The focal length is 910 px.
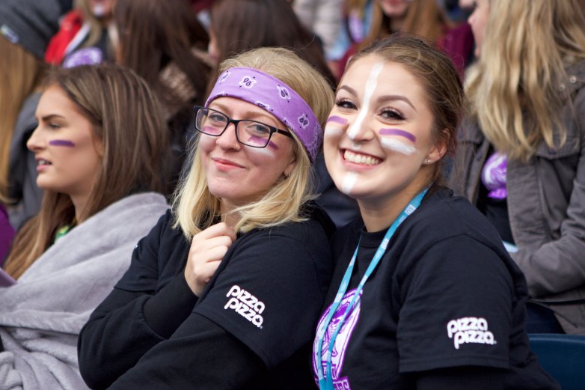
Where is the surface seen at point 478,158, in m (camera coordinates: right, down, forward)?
(0.72, -0.14, 3.49)

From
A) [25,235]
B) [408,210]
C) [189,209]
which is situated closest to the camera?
[408,210]

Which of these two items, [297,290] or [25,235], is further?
[25,235]

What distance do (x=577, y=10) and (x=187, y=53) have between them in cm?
210

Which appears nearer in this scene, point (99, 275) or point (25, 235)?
point (99, 275)

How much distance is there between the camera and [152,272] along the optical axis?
2.55m

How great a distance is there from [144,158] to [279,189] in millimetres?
1079

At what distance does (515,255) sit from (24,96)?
308 cm

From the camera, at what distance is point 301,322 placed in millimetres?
2141

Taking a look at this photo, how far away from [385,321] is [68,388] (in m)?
1.21

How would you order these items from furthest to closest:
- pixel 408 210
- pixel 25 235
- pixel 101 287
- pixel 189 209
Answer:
1. pixel 25 235
2. pixel 101 287
3. pixel 189 209
4. pixel 408 210

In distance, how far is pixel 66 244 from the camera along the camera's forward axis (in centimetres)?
319

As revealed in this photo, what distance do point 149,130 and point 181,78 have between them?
133 cm

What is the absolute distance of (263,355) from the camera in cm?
206

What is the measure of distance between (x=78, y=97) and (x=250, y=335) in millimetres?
1614

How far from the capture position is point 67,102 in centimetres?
339

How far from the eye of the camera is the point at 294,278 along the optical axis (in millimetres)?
2161

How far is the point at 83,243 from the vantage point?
3.16 meters

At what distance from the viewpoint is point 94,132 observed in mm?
3377

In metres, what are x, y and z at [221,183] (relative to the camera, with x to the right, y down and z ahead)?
(-0.19, -0.03, 2.41)

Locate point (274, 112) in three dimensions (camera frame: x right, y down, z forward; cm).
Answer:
(-5, -21, 237)

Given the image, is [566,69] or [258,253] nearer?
[258,253]

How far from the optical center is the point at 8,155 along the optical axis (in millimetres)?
4717
